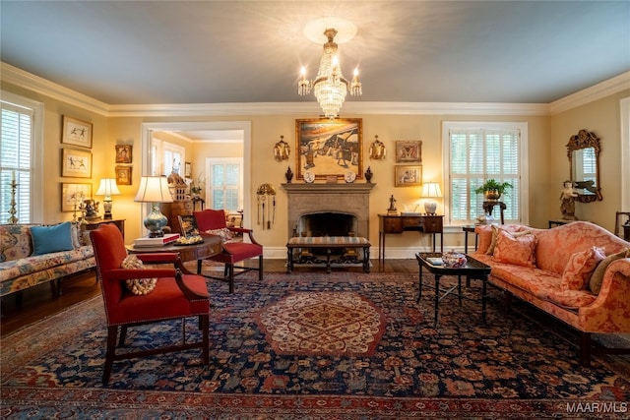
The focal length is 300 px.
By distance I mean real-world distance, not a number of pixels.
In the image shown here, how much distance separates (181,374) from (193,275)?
0.76 m

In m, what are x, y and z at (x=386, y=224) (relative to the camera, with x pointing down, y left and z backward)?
(0.26, -1.25, -5.15)

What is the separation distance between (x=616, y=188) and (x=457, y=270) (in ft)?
12.6

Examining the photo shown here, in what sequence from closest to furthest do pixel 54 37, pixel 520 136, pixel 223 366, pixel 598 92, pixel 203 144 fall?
pixel 223 366, pixel 54 37, pixel 598 92, pixel 520 136, pixel 203 144

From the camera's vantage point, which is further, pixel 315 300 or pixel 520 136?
pixel 520 136

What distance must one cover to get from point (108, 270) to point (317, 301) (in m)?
2.00

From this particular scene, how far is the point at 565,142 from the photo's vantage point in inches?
210

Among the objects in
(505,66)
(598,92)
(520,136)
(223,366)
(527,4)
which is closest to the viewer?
(223,366)

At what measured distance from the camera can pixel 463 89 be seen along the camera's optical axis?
4.77 metres

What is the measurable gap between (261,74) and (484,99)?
3.99m

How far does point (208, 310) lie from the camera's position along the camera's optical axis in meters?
2.00

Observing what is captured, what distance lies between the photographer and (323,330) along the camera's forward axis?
2543 mm

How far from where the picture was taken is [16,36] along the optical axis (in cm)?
317

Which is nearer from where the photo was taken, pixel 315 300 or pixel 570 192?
pixel 315 300

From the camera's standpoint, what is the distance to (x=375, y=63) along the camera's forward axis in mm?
3807

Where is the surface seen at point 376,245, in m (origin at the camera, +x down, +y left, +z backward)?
(0.68, -1.17, -5.62)

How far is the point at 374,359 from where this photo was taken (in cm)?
209

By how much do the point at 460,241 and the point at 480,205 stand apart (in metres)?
0.80

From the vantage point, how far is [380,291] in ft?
11.7

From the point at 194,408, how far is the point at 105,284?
3.04ft

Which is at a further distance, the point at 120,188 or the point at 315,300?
the point at 120,188

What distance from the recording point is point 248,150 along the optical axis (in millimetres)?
5621

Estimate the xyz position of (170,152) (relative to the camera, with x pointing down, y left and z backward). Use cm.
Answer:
(-149, 377, -771)
